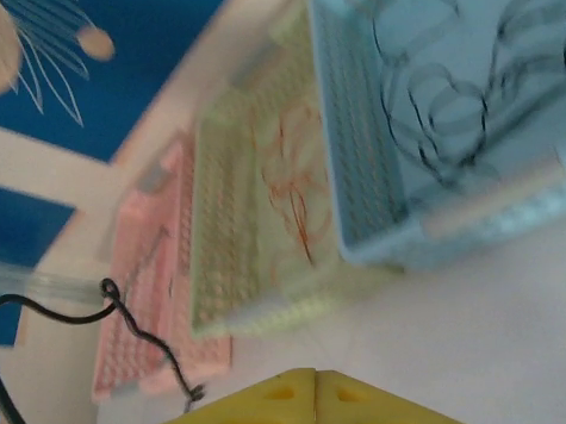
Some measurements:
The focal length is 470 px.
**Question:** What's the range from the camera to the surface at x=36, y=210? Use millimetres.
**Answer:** Approximately 764 mm.

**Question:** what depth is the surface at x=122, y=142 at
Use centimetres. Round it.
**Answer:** I'd say 65 cm.

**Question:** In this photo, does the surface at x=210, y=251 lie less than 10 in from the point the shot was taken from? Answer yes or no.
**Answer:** No.

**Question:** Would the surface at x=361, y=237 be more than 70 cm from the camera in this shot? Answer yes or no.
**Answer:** No.

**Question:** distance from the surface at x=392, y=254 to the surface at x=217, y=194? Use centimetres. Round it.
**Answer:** Around 30 cm.

